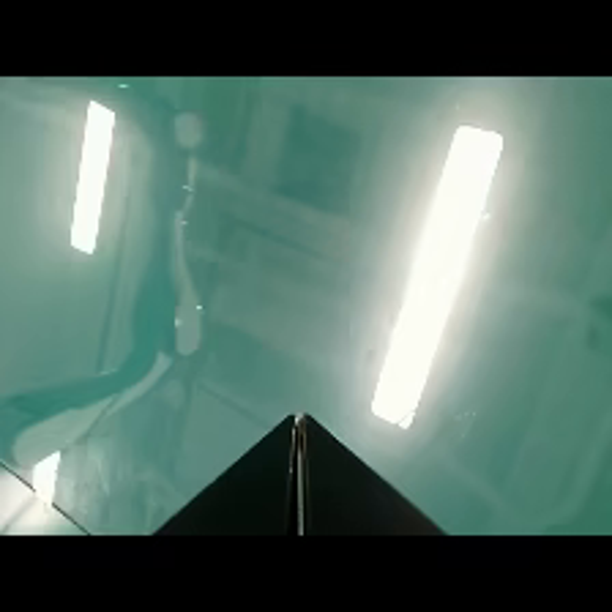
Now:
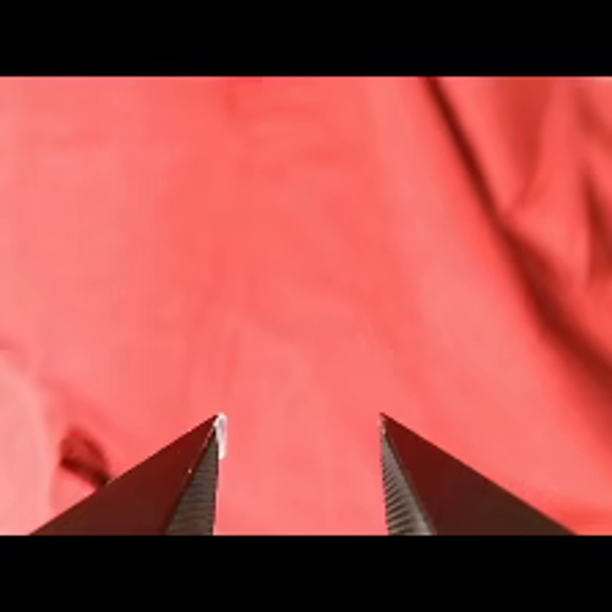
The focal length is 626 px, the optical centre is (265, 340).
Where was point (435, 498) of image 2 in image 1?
on the gripper
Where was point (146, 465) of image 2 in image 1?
on the gripper
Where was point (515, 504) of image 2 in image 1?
on the gripper
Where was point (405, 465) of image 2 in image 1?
on the gripper
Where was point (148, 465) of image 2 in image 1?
on the gripper
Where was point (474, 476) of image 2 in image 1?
on the gripper
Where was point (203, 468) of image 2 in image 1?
on the gripper
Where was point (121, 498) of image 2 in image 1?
on the gripper
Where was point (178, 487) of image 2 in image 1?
on the gripper
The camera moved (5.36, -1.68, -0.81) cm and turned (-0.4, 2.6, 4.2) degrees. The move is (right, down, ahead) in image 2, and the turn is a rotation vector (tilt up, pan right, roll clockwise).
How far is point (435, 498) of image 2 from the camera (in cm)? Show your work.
Same point in image 1: it moves with the camera, so can't triangulate
Depth ≈ 12.7 cm
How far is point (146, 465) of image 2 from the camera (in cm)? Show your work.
Same point in image 1: it moves with the camera, so can't triangulate
Depth ≈ 13.2 cm
